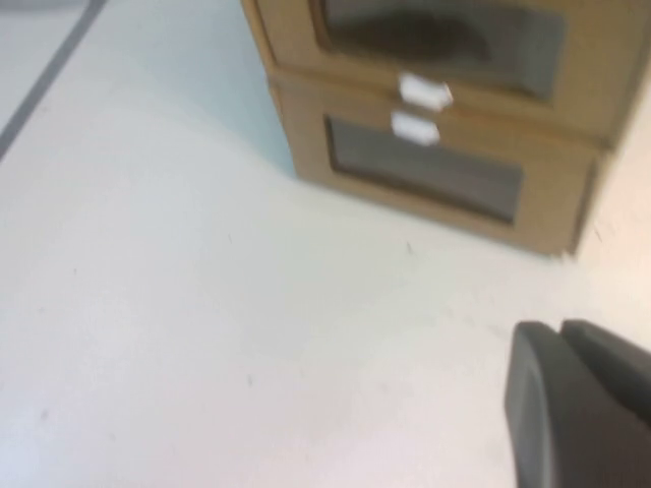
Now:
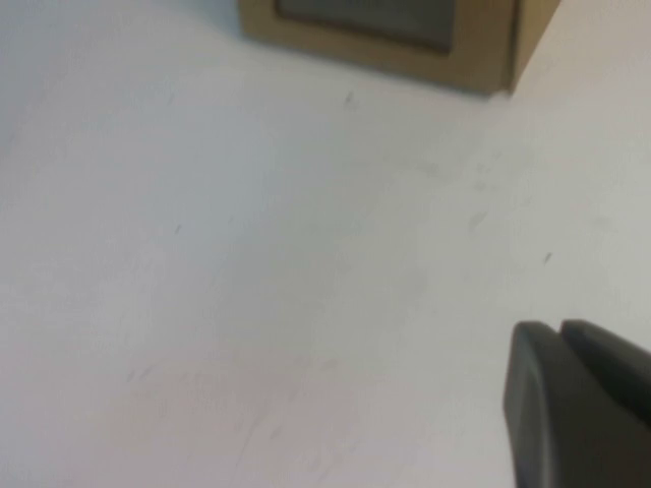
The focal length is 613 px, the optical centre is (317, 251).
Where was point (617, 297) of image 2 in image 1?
out of view
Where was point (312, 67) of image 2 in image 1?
[369, 216]
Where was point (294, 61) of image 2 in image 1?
[350, 208]
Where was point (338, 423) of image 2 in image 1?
out of view
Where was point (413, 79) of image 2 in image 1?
[473, 235]
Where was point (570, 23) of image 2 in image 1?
[628, 175]
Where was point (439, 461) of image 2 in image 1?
out of view
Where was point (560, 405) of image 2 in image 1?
on the gripper
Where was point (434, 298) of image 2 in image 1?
out of view
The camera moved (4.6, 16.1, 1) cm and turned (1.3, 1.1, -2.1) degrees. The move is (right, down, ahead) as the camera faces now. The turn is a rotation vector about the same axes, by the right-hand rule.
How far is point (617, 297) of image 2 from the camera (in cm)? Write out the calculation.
In image 1: out of view, so can't triangulate
Depth by eye ≈ 41.6 cm
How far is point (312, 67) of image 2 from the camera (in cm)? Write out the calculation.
In image 1: (369, 216)
Lens distortion: small
With the camera's turn undone = (369, 216) rotated by (-1.3, -1.1, 2.1) degrees = (358, 232)
Shift in y = 232 - 67 = 165 px
Pixels from centre = 232 - 251 = -19 px
Depth = (focal length × move down - pixels from centre × move ahead) / shift = (613 × 16.1 - (-19) × 1) / 165 = (9869.3 - (-19)) / 165 = 9888.3 / 165 = 59.9 cm
